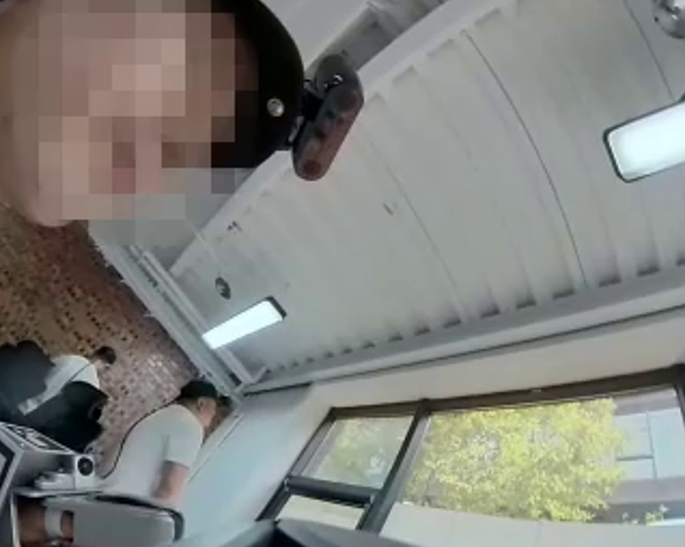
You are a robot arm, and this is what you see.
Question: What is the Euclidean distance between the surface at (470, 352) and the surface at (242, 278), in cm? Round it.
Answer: 206 cm

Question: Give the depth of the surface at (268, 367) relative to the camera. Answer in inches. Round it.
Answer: 143 in

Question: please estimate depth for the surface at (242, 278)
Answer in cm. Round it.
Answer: 301 cm

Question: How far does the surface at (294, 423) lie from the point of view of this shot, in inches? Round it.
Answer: 101 in

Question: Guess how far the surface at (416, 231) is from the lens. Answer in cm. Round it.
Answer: 209 cm

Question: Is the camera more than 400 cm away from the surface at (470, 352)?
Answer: No

